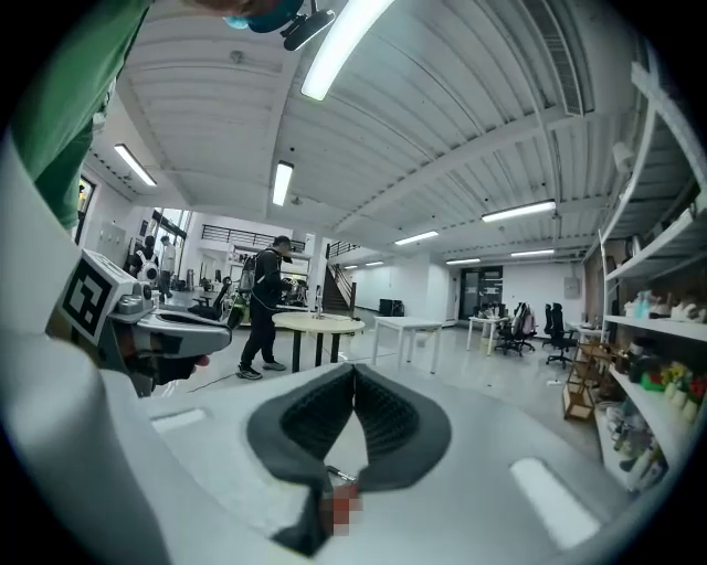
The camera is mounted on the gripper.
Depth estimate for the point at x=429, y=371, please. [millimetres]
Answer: 2220 millimetres.
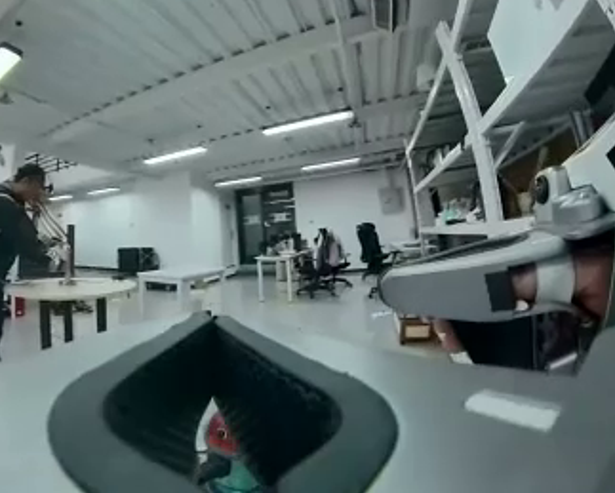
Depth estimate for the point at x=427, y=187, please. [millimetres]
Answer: 3047 millimetres.
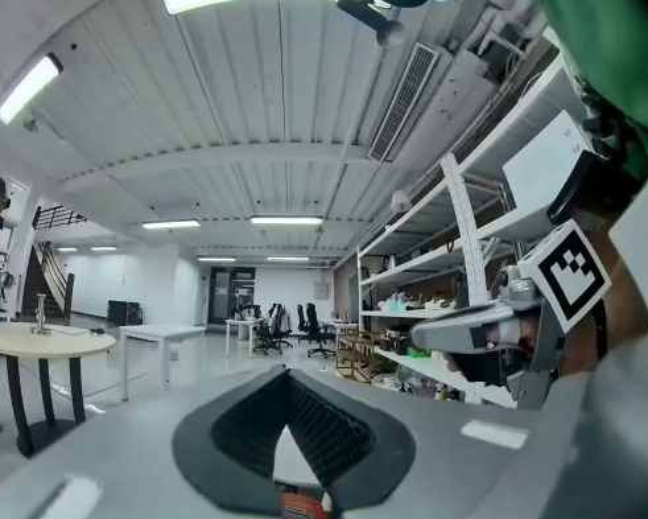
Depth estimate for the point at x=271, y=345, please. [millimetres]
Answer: 4587 millimetres.
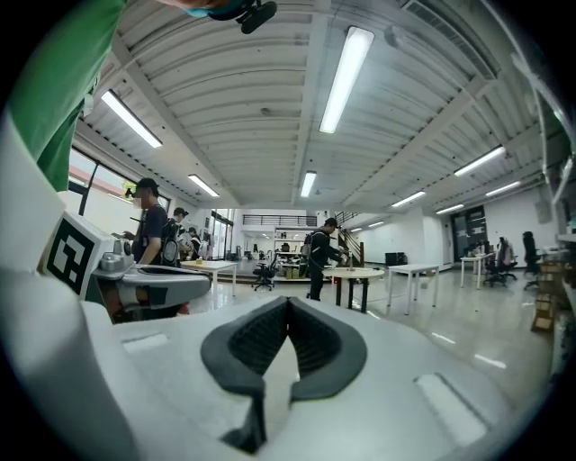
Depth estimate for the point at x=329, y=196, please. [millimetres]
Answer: 4396 millimetres.
